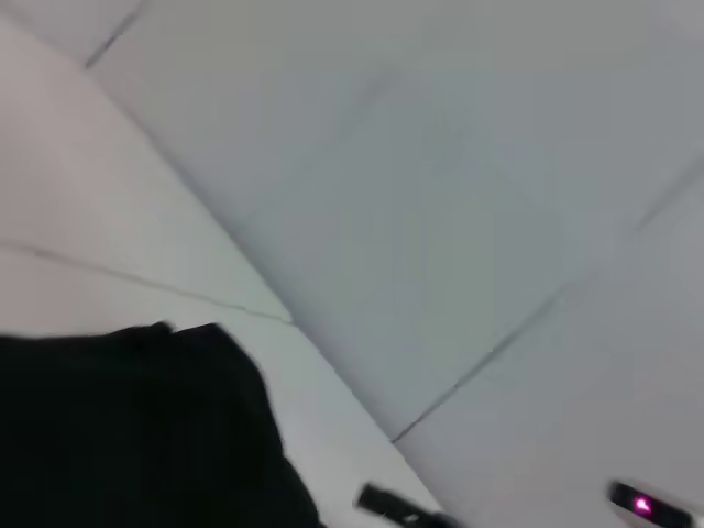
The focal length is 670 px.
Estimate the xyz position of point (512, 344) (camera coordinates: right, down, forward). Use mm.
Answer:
(210, 96, 842)

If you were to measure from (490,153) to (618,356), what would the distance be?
300 mm

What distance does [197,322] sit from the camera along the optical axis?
613 millimetres

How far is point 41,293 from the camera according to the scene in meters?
0.43

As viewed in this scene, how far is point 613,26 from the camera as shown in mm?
853

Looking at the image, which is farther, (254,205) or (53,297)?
(254,205)

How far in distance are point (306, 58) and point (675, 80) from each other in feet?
1.60

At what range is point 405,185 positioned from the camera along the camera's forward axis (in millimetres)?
911

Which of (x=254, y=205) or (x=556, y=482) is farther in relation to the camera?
(x=254, y=205)

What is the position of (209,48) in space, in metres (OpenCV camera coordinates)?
(-0.203, -0.331, 1.017)

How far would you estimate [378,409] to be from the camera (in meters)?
0.88

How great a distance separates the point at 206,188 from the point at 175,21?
0.27 metres

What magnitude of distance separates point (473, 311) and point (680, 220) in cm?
26.6

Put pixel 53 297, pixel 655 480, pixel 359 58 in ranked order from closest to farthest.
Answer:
pixel 53 297
pixel 655 480
pixel 359 58

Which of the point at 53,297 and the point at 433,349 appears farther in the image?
the point at 433,349

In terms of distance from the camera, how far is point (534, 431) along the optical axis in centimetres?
82.0

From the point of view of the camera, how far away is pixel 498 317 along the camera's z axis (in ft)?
2.79

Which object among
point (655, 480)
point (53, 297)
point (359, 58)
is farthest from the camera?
point (359, 58)

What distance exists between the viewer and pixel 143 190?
0.80 meters

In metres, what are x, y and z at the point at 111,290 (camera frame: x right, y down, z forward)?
(-0.179, 0.018, 0.518)

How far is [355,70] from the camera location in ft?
3.11

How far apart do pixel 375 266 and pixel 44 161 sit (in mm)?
441

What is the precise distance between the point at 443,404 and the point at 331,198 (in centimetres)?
32.0
